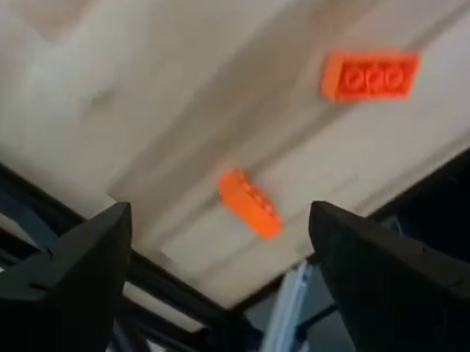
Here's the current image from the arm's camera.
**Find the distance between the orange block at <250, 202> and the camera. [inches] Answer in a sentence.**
The orange block at <250, 202> sits 11.8 in from the camera.

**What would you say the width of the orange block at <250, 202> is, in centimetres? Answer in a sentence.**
The span of the orange block at <250, 202> from edge to edge is 3.0 cm.

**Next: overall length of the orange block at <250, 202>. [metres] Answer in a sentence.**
The object referred to as the orange block at <250, 202> is roughly 0.076 m long.

